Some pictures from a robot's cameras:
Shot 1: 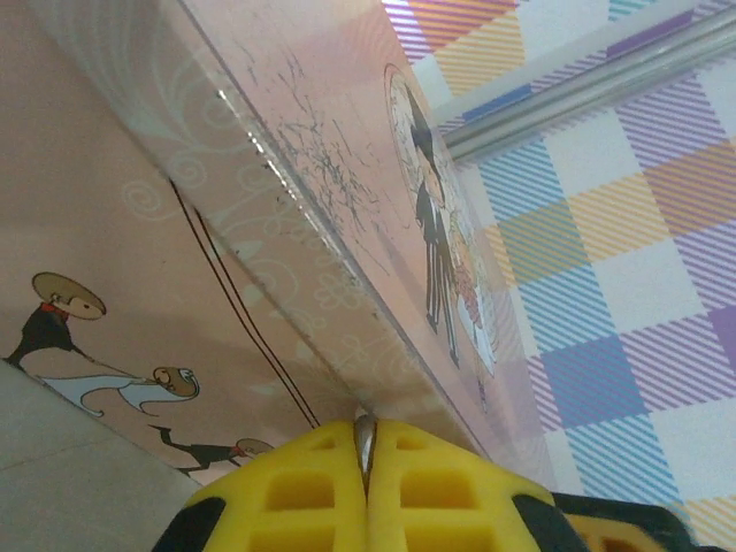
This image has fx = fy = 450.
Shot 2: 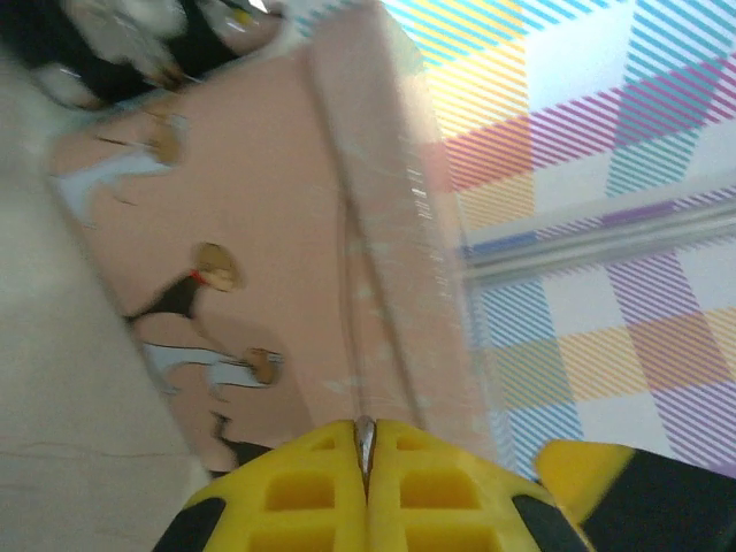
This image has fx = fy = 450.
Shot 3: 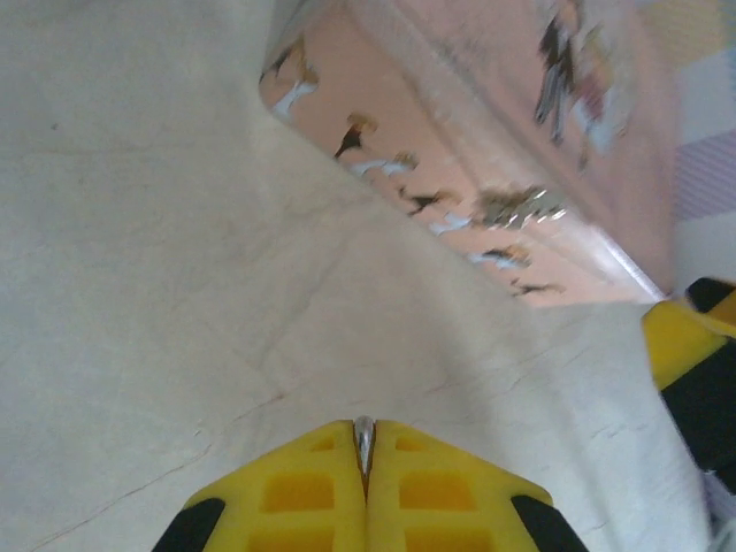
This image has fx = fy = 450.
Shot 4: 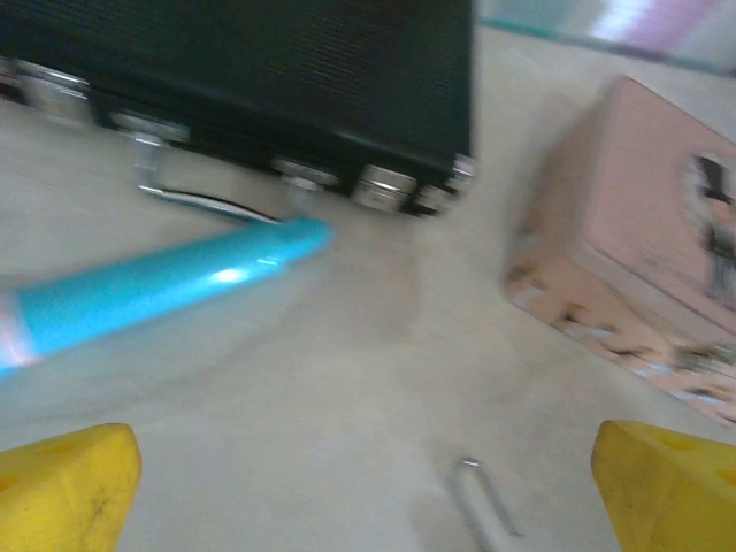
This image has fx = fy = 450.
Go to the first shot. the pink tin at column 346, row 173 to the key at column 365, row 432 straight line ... 4.9 centimeters
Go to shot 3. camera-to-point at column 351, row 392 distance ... 21.8 centimeters
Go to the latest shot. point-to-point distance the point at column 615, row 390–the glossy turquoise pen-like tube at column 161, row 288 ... 31.3 centimeters
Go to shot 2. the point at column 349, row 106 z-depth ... 8.9 centimeters
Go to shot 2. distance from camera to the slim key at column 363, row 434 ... 8.2 centimeters
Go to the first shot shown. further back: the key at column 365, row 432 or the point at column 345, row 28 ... The point at column 345, row 28
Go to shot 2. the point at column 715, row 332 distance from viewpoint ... 54.8 centimeters
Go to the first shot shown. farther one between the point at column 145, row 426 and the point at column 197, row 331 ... The point at column 145, row 426
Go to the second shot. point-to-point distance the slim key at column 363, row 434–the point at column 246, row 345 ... 4.7 centimeters
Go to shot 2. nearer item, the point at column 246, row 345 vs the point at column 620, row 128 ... The point at column 246, row 345
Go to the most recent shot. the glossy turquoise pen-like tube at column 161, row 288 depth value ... 23.0 centimeters
